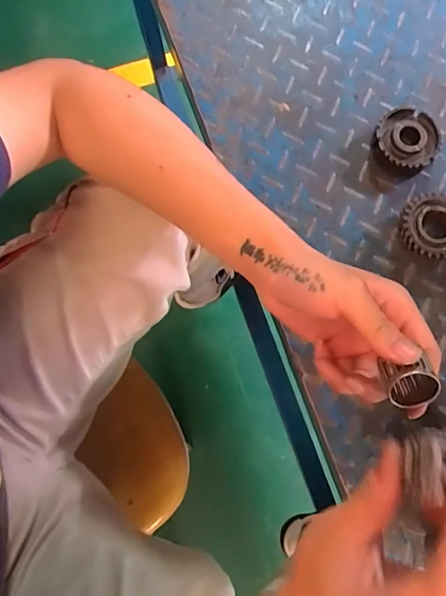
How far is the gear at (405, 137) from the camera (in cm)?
47.3
